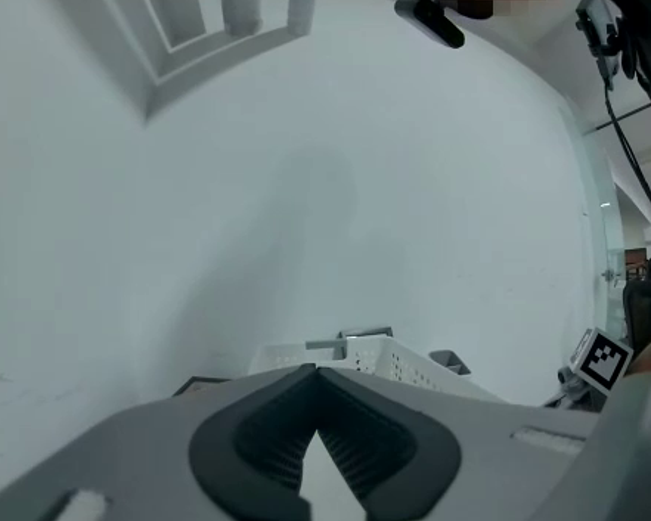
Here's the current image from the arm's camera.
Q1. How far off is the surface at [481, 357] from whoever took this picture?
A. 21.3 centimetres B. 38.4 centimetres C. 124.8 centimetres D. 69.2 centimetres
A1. D

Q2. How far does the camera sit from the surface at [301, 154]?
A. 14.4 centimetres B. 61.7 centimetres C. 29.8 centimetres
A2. B

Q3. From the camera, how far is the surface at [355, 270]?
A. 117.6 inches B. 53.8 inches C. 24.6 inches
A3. C

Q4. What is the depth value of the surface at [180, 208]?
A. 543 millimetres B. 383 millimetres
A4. A

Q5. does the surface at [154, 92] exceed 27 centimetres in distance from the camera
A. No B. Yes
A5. B

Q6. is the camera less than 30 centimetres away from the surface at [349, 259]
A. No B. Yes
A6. A

